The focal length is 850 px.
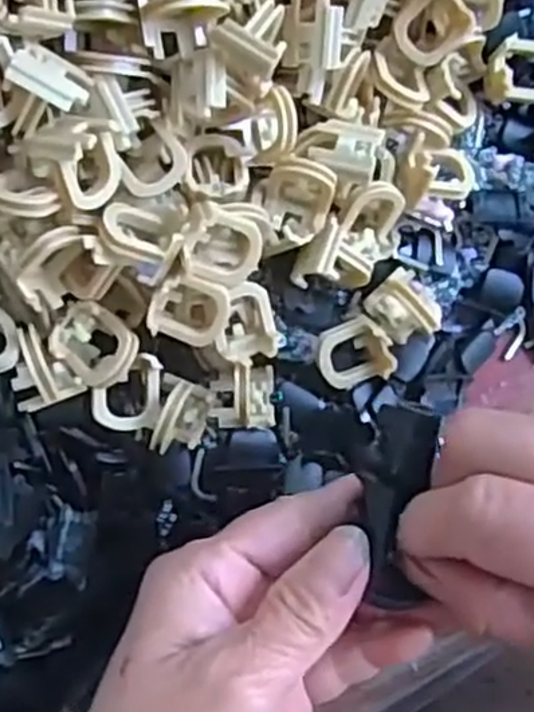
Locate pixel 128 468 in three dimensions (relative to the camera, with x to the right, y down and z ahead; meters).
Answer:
(-0.045, 0.036, 0.278)

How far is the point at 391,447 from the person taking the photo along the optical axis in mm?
235

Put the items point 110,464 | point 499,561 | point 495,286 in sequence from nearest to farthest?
point 499,561
point 110,464
point 495,286

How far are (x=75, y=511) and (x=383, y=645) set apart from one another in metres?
0.104

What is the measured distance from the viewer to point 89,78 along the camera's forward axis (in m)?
0.234

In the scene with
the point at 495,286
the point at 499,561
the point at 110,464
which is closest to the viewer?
the point at 499,561

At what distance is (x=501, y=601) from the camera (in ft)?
0.719

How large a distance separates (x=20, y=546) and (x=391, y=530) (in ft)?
0.403

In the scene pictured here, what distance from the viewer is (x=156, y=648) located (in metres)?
0.216

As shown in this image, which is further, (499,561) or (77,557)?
(77,557)

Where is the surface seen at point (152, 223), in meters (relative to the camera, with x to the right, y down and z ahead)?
(-0.035, -0.041, 0.259)

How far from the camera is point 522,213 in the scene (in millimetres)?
303

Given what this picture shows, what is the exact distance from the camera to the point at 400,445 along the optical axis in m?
0.233

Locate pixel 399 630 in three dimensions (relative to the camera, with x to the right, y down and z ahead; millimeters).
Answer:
(37, 76, 240)

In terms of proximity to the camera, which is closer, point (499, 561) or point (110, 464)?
point (499, 561)

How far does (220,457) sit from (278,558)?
2.33 inches

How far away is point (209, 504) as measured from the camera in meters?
0.293

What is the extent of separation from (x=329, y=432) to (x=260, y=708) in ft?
0.376

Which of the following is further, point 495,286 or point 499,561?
point 495,286

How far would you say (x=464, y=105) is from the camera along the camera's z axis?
0.306m

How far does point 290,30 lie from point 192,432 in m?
0.133

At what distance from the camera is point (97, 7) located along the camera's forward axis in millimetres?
228

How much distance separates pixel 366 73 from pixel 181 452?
0.143 meters
